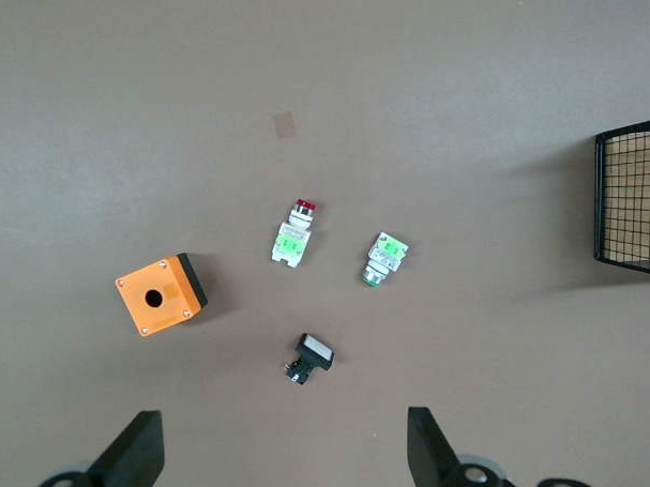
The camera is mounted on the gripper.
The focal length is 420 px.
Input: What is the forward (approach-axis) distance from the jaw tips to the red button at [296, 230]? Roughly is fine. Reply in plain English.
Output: Approximately 0.35 meters.
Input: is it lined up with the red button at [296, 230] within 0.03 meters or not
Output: nope
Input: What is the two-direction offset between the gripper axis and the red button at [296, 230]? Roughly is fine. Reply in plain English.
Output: Go 0.01 meters left and 0.07 meters up.
